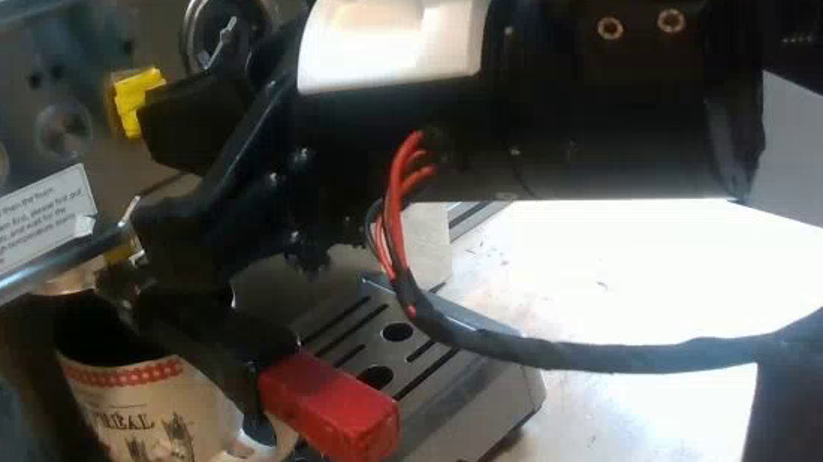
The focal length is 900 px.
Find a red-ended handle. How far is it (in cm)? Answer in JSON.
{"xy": [314, 401], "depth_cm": 28.9}
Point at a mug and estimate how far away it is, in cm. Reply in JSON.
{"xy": [165, 446], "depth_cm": 40.7}
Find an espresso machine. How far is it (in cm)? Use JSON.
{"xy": [0, 35], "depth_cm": 27.4}
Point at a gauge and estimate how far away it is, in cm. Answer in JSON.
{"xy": [219, 17], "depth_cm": 33.1}
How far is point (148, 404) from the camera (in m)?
0.391
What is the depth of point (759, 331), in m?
0.595
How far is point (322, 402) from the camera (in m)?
0.288
